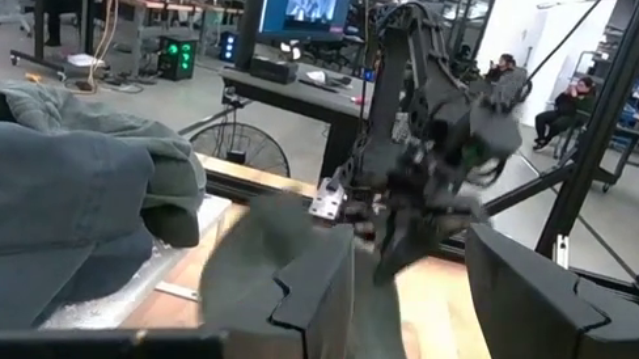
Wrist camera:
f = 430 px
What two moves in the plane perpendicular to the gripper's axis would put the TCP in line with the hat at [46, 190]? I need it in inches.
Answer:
7.5 to the left / 1.5 down
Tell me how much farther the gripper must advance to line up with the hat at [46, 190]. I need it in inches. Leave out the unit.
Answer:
4.6
